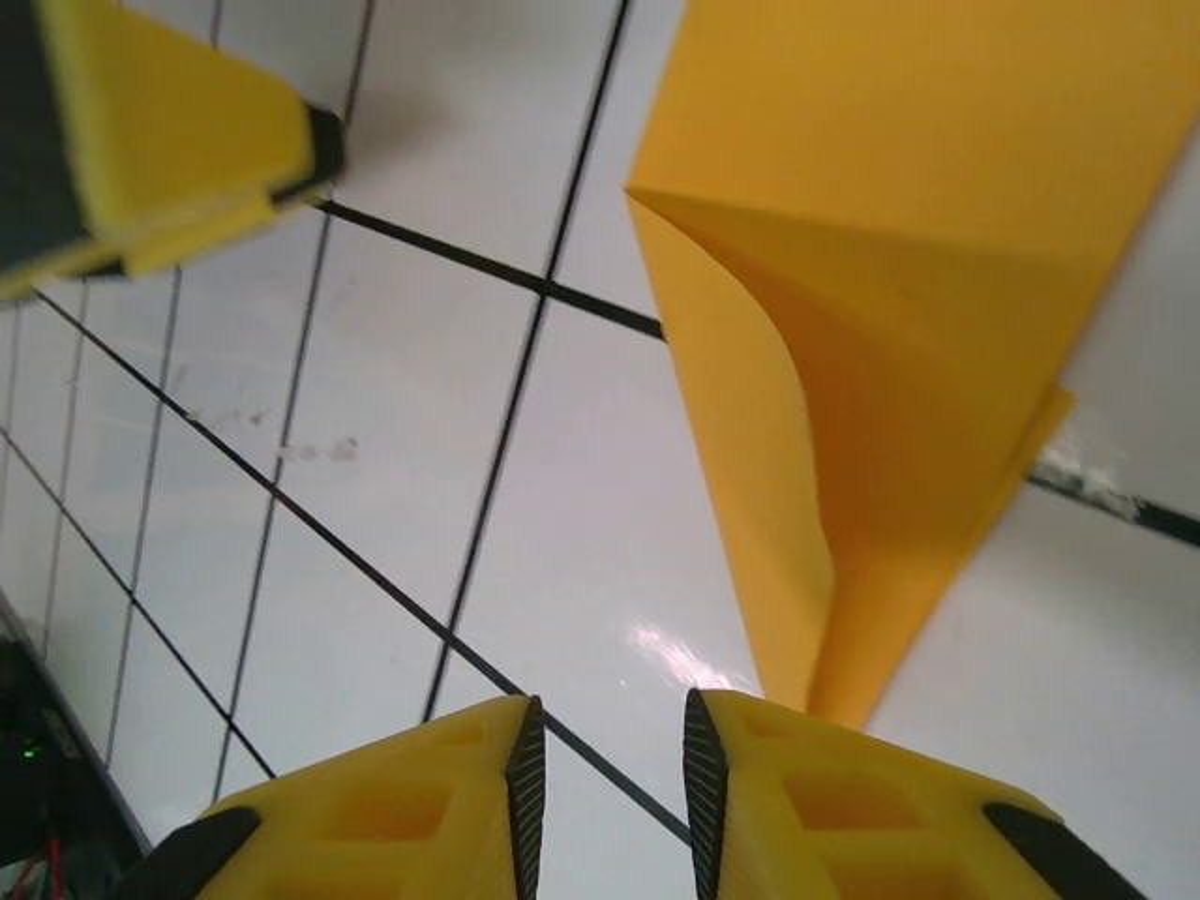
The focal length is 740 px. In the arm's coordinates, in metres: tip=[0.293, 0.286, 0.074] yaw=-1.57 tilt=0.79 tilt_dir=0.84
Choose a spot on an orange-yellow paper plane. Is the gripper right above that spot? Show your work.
Orange-yellow paper plane: pixel (889, 197)
Where the gripper would land: (808, 641)
Gap right in the picture ≈ 0.018 m
Gap up in the picture ≈ 0.081 m
Picture right, in the arm's axes = (cos(yaw), sin(yaw)) = (cos(-1.57), sin(-1.57)) = (0.001, -1.000)
Picture up, in the arm's axes = (-sin(yaw), cos(yaw)) = (1.000, 0.001)
Move = gap right × picture right + gap up × picture up = 0.018 × (0.001, -1.000) + 0.081 × (1.000, 0.001) = (0.081, -0.018) m
Target = tip + move = (0.293, 0.286) + (0.081, -0.018) = (0.374, 0.268) m
Length of the move = √(0.081² + (-0.018)²) = 0.083 m
Lined up (within 0.02 m)? 0.083 ≥ 0.02, so no
